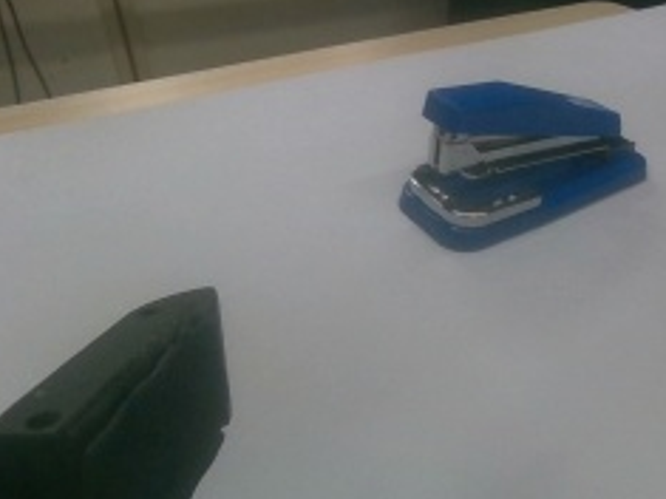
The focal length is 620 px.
Q: What's the as-the-crow-flies distance from point <460, 126> to point <534, 318>?
1) 0.010 m
2) 0.042 m
3) 0.020 m
4) 0.086 m
A: 4
Q: depth from camera for point <171, 18>
1) 12.377 m
2) 2.992 m
3) 1.471 m
4) 6.086 m
A: 3
Q: What distance is point <534, 318> from the camera at?
1) 0.477 m
2) 0.234 m
A: 2
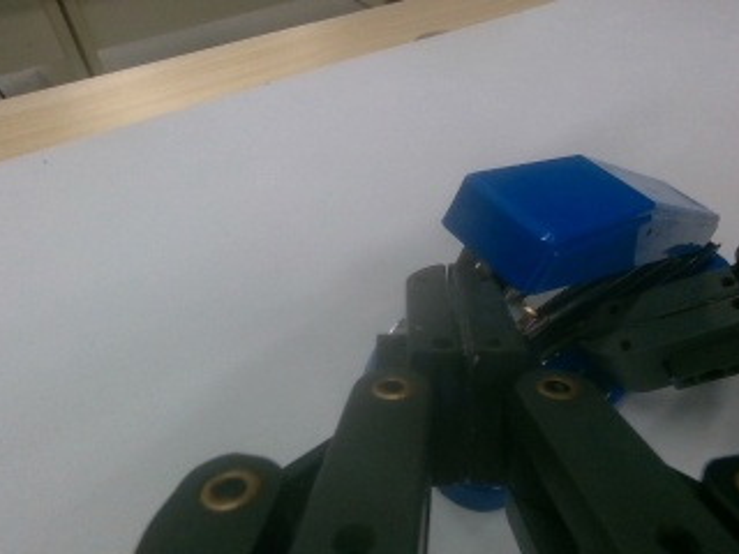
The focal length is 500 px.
Q: What's the as-the-crow-flies distance from point <114, 481> to point <98, 282>?
1) 0.034 m
2) 0.073 m
A: 2
Q: depth from camera for point <98, 282>
1) 0.178 m
2) 0.122 m
A: 1
Q: What distance is point <594, 51> from the camera at?
1) 1.159 m
2) 0.155 m
3) 0.593 m
4) 0.303 m
A: 4
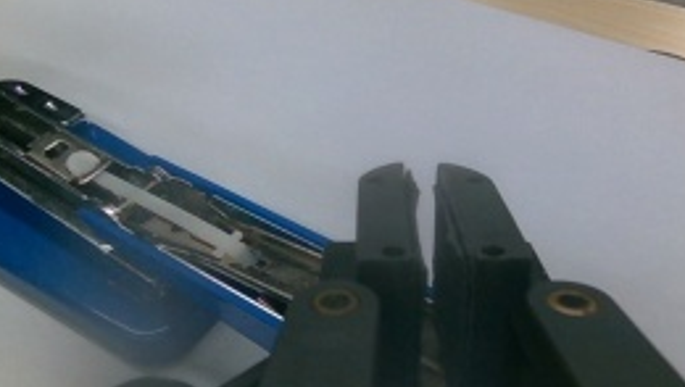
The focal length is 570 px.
Q: What's the as-the-crow-flies distance from point <457, 101> to point <565, 243>?
1) 0.076 m
2) 0.253 m
3) 0.139 m
4) 0.042 m
A: 1
Q: depth from camera for point <457, 101>
1) 0.407 m
2) 0.221 m
3) 0.065 m
4) 0.120 m
A: 2
Q: What distance is point <565, 243> from the camera at?
1) 0.169 m
2) 0.079 m
A: 1
